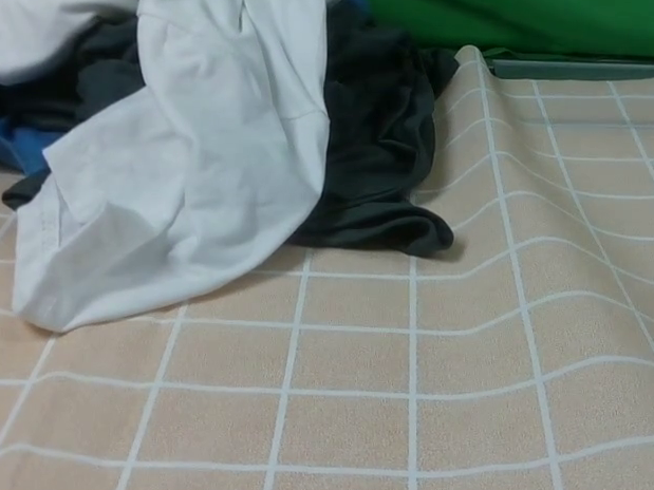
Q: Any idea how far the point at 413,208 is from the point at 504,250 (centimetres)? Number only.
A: 4.7
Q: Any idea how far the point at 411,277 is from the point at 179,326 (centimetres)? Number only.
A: 10.2
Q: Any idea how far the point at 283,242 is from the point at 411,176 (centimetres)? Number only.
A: 7.9
